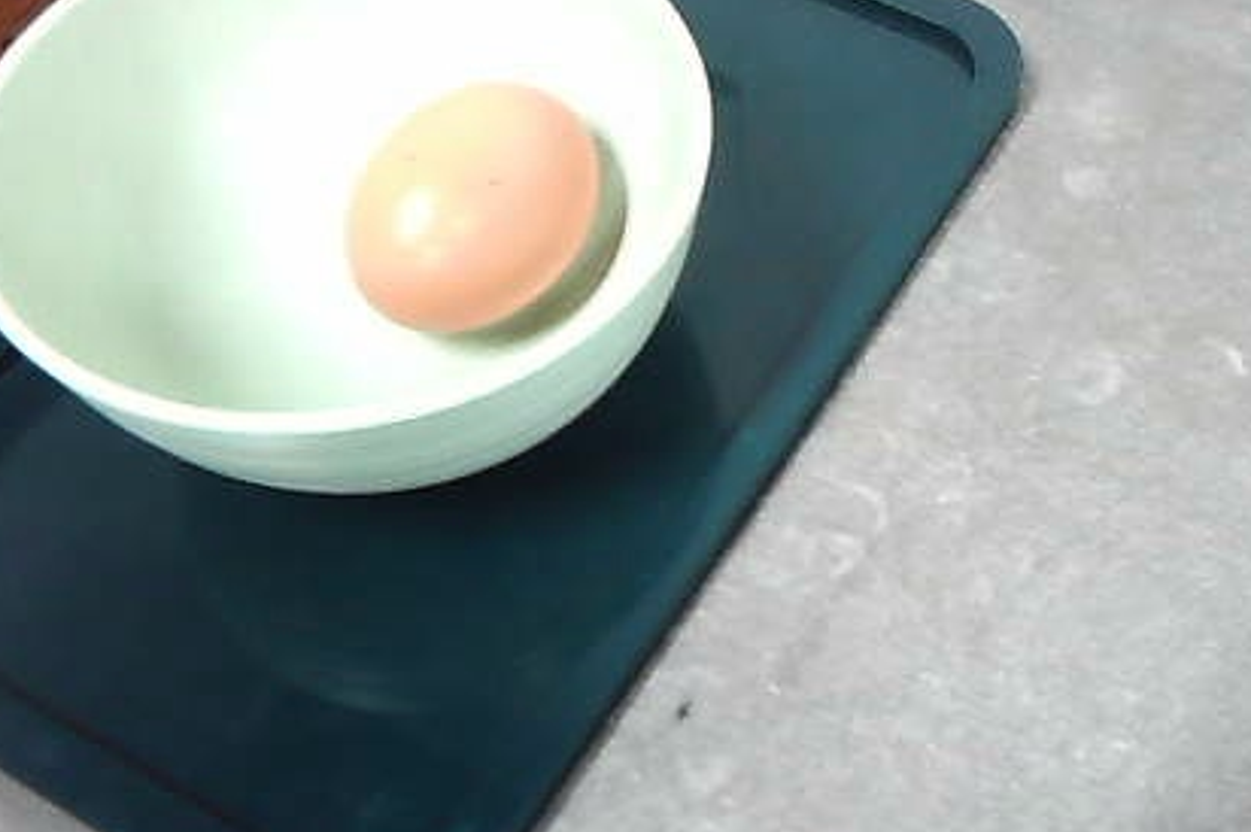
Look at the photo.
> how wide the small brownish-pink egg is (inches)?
Around 1.8 inches
